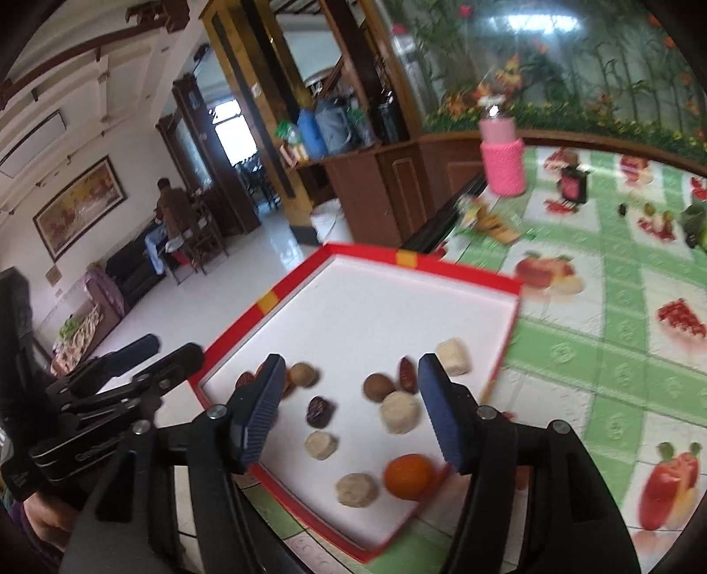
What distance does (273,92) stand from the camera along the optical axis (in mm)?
1563

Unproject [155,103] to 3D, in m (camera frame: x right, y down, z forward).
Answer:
(-3.134, -3.016, 2.704)

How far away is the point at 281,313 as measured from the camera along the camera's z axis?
32.9 cm

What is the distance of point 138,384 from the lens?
93mm

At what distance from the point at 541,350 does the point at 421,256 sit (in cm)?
16.0

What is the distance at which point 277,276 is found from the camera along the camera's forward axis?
2.137 meters

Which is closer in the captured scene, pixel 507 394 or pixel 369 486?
pixel 369 486

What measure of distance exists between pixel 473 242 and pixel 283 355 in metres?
0.286

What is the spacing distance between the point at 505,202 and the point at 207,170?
3.708 meters

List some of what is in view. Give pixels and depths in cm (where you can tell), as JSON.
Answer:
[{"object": "date", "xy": [319, 411], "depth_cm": 19.7}, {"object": "green fruit-print cloth", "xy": [619, 336]}, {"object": "red-rimmed white tray", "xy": [464, 270], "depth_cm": 26.1}, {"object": "orange", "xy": [408, 477], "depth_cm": 13.1}]

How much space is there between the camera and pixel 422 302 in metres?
0.274

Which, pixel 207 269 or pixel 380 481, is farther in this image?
pixel 207 269

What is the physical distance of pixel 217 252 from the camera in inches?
126.62

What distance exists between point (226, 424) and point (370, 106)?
1.612 metres

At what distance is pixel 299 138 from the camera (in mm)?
1612

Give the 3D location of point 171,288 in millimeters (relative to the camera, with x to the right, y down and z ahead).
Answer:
(-2342, -40, 3015)

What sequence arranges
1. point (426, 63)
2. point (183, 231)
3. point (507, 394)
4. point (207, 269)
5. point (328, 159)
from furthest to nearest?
point (207, 269) > point (183, 231) > point (328, 159) > point (426, 63) > point (507, 394)

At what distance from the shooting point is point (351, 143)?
1.421 metres
